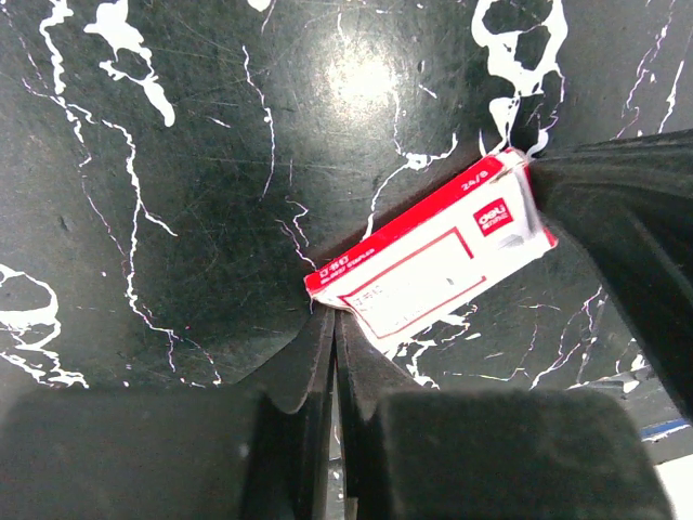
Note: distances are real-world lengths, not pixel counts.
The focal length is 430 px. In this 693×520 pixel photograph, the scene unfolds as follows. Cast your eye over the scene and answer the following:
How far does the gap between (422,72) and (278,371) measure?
0.265ft

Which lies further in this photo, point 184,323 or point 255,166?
point 184,323

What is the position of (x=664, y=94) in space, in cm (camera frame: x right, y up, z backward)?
(9.7, 5.0, -12.5)

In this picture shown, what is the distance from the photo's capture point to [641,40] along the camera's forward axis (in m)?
0.114

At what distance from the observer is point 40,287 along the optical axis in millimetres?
121

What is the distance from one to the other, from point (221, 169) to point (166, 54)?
2.9 centimetres

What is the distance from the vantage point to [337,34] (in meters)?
0.098

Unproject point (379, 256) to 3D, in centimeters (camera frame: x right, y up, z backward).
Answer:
(1.2, 0.2, -12.6)

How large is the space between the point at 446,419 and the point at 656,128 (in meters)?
0.146

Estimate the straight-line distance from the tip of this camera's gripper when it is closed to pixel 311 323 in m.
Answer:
0.028

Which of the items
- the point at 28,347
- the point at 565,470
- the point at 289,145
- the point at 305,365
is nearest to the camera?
the point at 565,470

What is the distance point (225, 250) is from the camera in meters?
0.127

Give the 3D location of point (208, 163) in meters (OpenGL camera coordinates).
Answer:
(-0.034, 0.026, -0.110)

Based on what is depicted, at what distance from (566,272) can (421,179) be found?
0.079 metres

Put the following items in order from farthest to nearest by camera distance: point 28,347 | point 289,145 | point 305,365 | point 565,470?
point 28,347 → point 289,145 → point 305,365 → point 565,470

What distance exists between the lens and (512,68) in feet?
0.365

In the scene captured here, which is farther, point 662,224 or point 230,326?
point 230,326

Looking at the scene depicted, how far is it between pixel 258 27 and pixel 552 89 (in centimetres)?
8.1

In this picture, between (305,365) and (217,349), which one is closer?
(305,365)

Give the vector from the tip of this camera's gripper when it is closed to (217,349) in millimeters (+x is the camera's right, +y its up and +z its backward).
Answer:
(-41, -12, -1)

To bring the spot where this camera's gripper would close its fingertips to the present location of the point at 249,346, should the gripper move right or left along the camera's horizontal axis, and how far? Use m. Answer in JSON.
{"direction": "left", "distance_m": 0.030}

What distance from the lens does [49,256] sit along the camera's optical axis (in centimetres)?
11.6

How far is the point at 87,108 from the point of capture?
0.096m

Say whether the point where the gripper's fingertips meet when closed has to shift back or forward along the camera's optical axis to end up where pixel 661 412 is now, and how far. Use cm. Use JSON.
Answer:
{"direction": "forward", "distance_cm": 11.1}

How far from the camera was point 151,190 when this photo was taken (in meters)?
0.111

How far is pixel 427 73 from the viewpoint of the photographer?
0.352 feet

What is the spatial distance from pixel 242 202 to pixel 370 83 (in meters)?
0.046
